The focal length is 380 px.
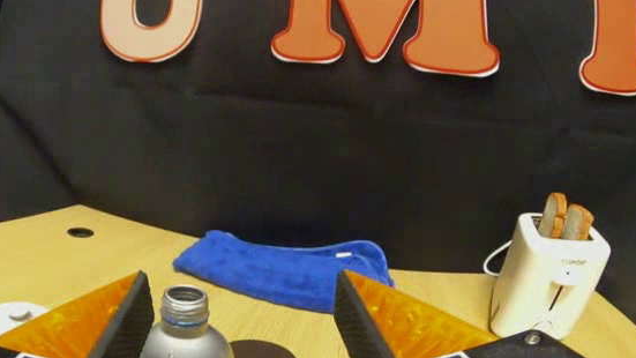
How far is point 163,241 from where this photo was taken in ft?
2.299

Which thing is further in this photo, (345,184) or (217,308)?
(345,184)

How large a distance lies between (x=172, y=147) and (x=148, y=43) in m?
0.244

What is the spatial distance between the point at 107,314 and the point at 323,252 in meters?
0.618

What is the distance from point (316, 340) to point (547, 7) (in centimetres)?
69.3

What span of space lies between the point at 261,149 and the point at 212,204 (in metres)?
0.168

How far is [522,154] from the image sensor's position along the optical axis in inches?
22.48

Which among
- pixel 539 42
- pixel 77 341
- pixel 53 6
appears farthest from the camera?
pixel 53 6

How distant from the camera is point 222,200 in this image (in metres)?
0.707

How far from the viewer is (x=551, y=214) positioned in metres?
0.498

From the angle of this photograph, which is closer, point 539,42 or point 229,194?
point 539,42

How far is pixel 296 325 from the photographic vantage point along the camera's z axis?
1.702 feet

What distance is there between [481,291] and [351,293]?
0.606m

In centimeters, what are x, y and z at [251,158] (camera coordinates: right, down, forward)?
(-12.2, -4.1, 66.9)

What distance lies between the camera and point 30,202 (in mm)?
730

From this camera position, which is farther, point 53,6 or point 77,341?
point 53,6

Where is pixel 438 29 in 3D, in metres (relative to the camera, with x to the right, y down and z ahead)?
(0.207, -0.262, 0.538)

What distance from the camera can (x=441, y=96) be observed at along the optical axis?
0.575 meters

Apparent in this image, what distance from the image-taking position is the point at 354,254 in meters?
0.712

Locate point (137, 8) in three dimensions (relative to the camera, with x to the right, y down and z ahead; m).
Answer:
(-0.359, -0.390, 0.615)

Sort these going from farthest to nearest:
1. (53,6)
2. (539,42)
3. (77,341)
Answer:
1. (53,6)
2. (539,42)
3. (77,341)

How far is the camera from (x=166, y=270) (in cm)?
59.5

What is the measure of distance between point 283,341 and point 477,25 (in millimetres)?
610
